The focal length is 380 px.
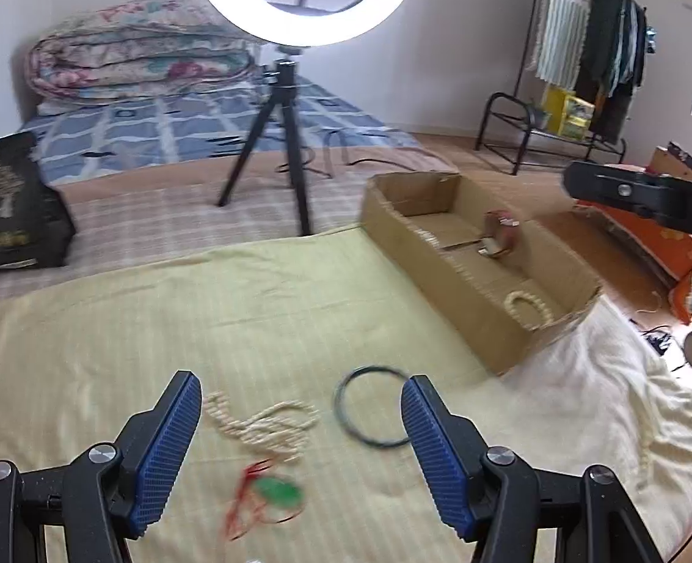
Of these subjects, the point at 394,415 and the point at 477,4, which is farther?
the point at 477,4

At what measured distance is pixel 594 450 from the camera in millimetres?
254

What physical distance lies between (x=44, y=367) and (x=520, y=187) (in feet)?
6.16

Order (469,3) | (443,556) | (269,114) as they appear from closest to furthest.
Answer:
(443,556) < (269,114) < (469,3)

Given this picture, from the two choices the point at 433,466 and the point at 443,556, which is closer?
the point at 433,466

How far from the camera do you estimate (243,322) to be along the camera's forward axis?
1.005ft

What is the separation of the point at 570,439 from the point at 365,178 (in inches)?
18.02

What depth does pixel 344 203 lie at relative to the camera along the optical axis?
50.0cm

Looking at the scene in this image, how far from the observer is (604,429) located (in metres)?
0.27

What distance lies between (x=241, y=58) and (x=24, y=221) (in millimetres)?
955

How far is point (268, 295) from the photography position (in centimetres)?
33.6

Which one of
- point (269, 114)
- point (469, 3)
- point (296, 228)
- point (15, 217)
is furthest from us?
point (469, 3)

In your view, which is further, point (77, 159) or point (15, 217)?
point (77, 159)

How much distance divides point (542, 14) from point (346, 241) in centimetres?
193.9

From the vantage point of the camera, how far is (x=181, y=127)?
724 mm

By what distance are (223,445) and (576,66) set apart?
8.206 feet

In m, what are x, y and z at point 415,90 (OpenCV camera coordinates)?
(0.406, -1.035, 1.848)

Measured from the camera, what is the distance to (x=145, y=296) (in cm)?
30.5

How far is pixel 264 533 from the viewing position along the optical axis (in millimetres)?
181

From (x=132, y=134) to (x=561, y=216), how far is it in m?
1.67

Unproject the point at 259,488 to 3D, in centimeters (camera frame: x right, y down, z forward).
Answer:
(-5.0, 12.7, 20.2)

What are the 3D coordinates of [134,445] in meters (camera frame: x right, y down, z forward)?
(-0.047, 0.038, 0.071)

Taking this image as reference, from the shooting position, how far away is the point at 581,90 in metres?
1.87
